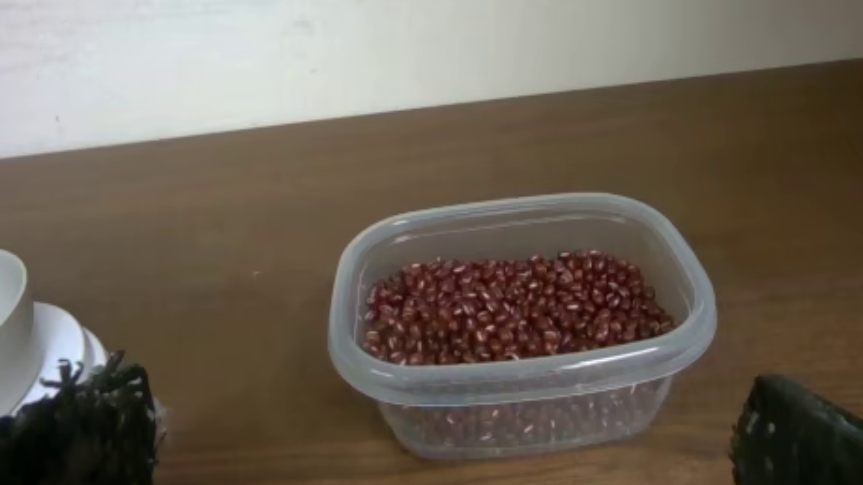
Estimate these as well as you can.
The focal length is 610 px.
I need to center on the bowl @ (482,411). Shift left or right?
right
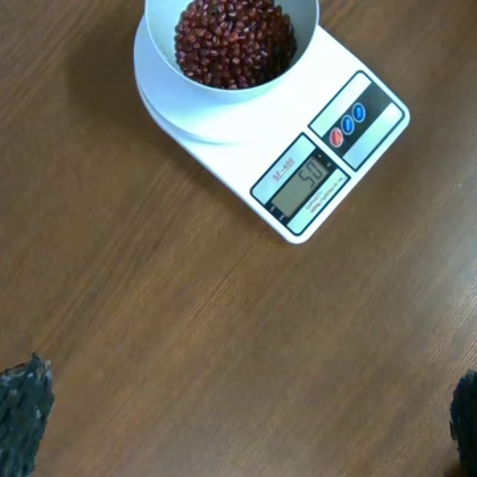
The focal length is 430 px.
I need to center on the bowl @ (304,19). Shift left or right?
right
